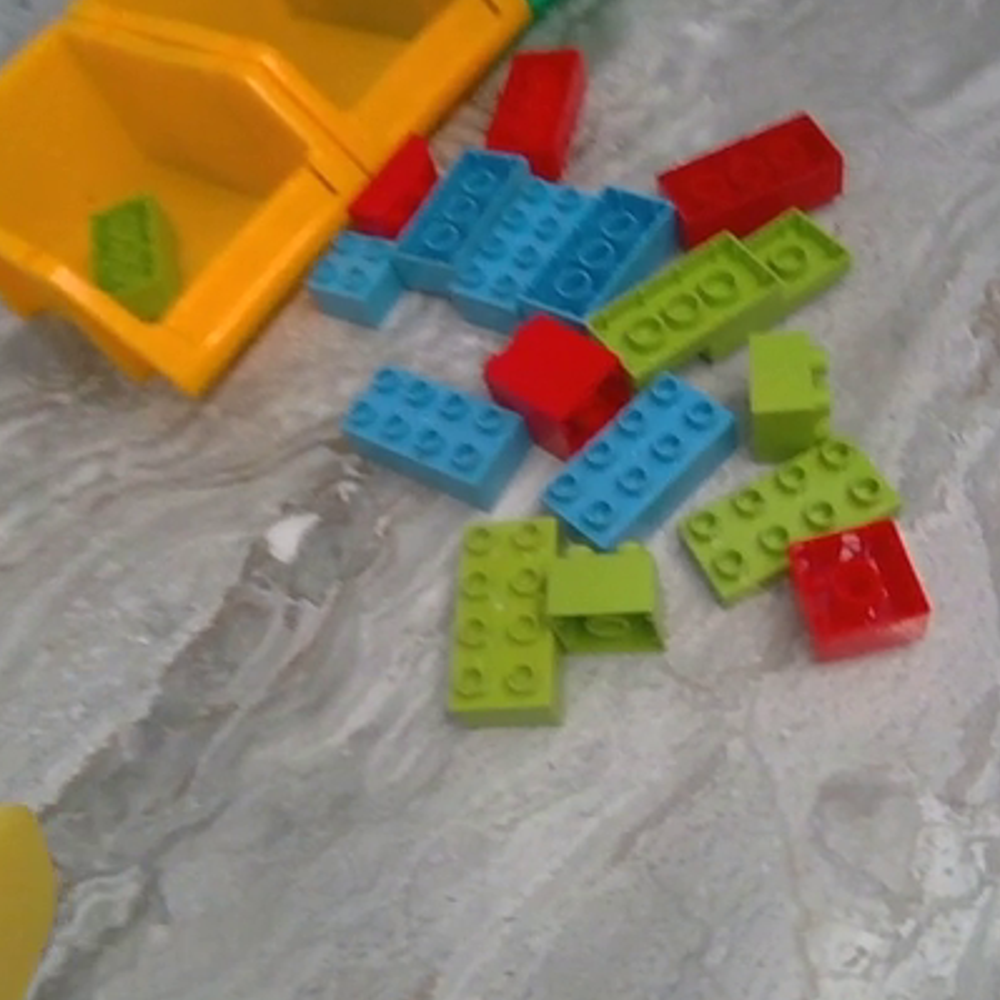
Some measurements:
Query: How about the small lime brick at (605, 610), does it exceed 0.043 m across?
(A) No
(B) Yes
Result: (A)
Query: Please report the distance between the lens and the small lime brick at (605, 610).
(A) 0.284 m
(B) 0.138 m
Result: (A)
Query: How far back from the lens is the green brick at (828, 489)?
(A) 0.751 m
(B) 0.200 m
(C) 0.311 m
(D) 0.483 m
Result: (C)
